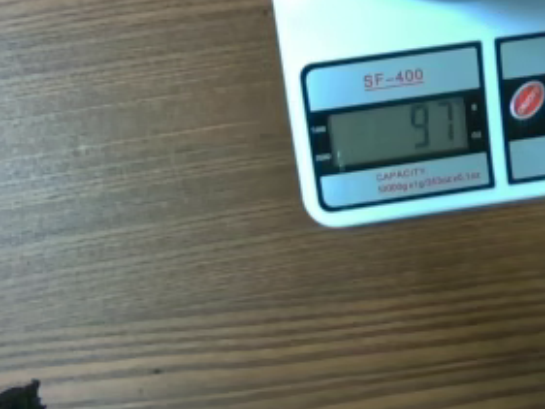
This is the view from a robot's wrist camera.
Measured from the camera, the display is 24 centimetres away.
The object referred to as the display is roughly 5 centimetres long.
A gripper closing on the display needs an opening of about 2 centimetres.
